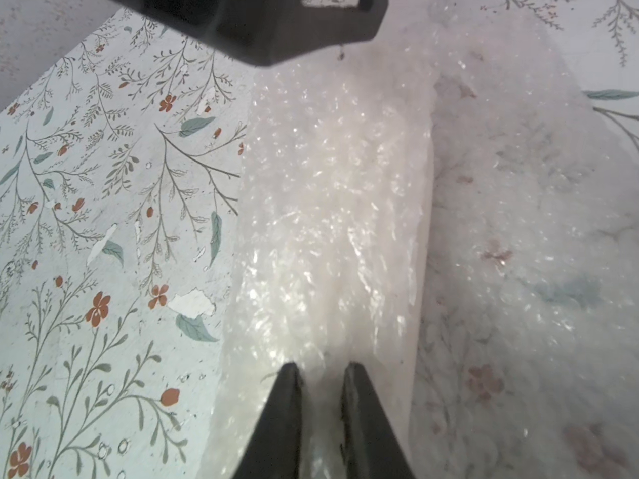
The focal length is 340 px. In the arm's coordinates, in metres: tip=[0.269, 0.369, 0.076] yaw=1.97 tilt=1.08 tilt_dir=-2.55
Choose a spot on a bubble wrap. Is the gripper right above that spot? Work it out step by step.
Bubble wrap: at (595, 386)
Where the gripper would land: (374, 402)
Gap right in the picture ≈ 0.080 m
Gap up in the picture ≈ 0.003 m
Picture right, in the arm's axes = (cos(yaw), sin(yaw)) = (cos(1.97), sin(1.97)) = (-0.389, 0.921)
Picture up, in the arm's axes = (-sin(yaw), cos(yaw)) = (-0.921, -0.389)
Move = gap right · picture right + gap up · picture up = 0.080 · (-0.389, 0.921) + 0.003 · (-0.921, -0.389) = (-0.034, 0.073) m
Target = tip + move = (0.269, 0.369) + (-0.034, 0.073) = (0.235, 0.442) m
Length of the move = √((-0.034)² + 0.073²) = 0.081 m
Lined up (within 0.02 m)? 0.081 ≥ 0.02, so no
